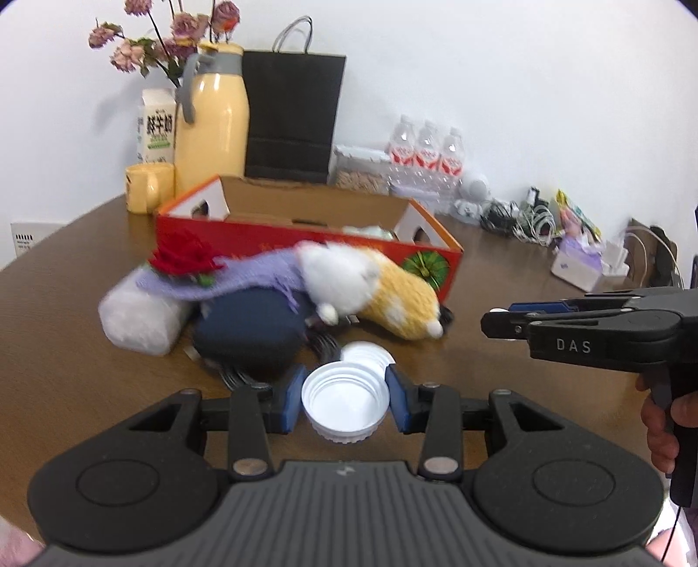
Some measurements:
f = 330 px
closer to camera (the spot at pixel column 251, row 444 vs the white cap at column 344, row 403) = The spot at pixel column 251, row 444
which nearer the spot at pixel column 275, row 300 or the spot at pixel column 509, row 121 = The spot at pixel column 275, row 300
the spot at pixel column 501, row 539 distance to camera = 0.037 m
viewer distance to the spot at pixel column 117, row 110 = 0.624 m
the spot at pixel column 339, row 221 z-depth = 0.536 m
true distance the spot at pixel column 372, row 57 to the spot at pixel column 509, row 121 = 0.392 m
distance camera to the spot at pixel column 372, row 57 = 0.625 m
